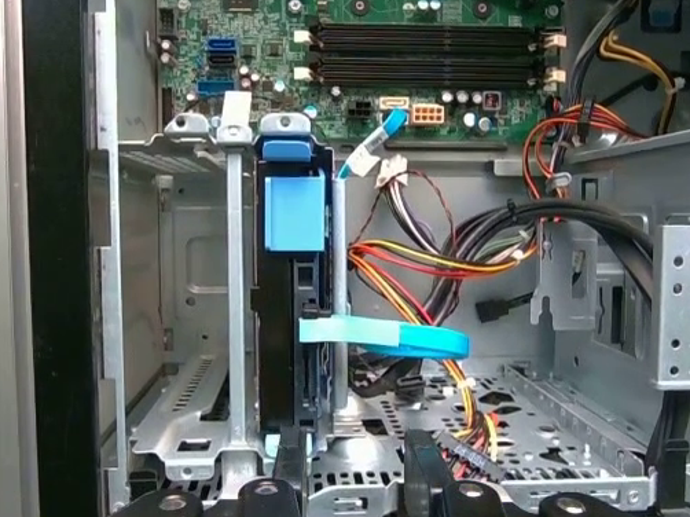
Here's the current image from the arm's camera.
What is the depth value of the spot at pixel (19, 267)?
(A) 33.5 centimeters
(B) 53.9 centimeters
A
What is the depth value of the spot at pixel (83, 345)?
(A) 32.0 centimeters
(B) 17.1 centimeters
B
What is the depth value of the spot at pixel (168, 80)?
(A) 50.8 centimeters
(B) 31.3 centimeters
B
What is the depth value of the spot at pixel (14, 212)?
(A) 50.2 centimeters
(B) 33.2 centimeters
B
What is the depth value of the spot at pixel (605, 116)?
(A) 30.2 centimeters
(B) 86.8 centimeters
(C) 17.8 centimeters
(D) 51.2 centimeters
A
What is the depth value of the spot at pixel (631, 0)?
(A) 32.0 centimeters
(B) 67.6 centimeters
A
